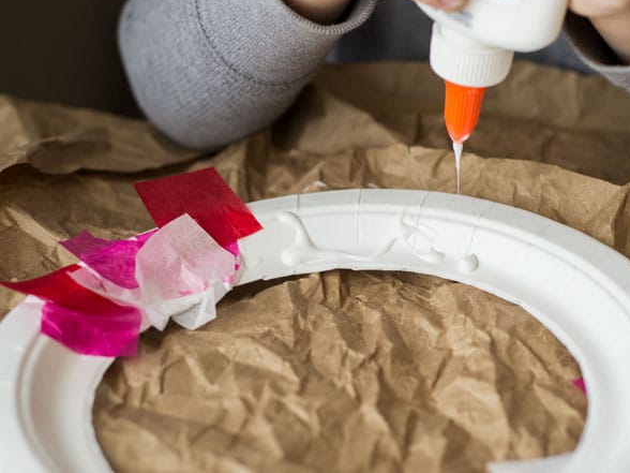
Input: Any idea how far the red tissue paper square located at [199, 204] is from the orange glue cap located at [462, 109]?
Output: 4.3 inches.
Input: Tell me the actual length of the line of white glue located at [458, 163].
Output: 0.7 inches.
Input: How far away does the red tissue paper square located at [199, 204] sit from the point where this was shot?
Output: 18.0 inches.
